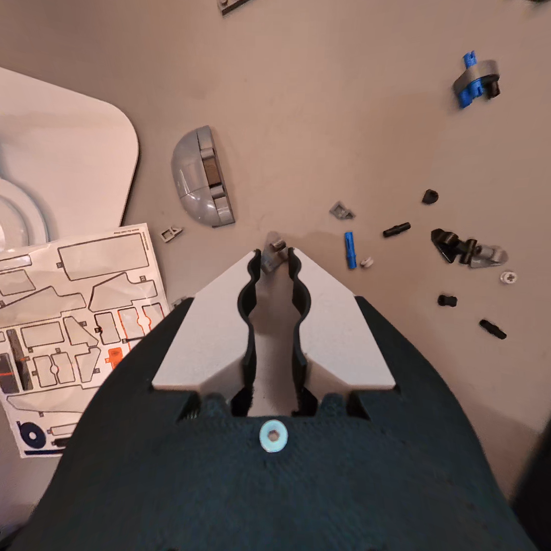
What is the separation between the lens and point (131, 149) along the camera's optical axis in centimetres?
15.8

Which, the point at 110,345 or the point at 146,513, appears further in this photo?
the point at 110,345

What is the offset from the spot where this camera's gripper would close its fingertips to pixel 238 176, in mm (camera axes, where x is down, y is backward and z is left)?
(-52, -7, 25)

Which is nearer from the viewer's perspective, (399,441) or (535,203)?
(399,441)

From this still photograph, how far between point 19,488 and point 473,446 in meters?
0.321

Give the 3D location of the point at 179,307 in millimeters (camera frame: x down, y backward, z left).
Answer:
(12, -89, 37)

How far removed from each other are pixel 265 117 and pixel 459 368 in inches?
8.54

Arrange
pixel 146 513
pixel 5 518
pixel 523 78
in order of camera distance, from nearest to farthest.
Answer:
pixel 146 513 < pixel 523 78 < pixel 5 518

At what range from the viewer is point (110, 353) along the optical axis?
0.172 m

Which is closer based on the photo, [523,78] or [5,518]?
[523,78]

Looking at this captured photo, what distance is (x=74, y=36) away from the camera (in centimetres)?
15.6

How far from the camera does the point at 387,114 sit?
0.149 metres

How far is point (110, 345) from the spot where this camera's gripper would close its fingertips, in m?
0.141

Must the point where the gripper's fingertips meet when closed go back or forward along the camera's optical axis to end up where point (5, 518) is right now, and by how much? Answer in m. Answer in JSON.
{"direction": "forward", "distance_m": 0.042}

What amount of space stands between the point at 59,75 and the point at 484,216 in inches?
11.87

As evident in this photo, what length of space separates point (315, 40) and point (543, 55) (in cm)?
13.8

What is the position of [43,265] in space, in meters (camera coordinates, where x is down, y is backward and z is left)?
(-0.007, -0.159, 0.159)

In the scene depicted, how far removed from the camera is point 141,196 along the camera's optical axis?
0.536 ft

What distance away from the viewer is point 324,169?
0.508 feet

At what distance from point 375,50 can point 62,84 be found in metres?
0.211

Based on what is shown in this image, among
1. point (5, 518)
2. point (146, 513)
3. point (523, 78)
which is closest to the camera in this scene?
point (146, 513)

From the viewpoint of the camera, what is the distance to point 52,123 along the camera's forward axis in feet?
0.521

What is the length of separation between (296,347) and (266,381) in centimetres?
11.2

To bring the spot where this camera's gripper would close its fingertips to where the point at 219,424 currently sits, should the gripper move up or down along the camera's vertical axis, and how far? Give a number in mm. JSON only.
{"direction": "down", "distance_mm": 48}

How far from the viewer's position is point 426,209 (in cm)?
15.3

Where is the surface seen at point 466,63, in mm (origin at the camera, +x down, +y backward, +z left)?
(-123, -134, -110)

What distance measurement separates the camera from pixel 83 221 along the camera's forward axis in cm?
16.3
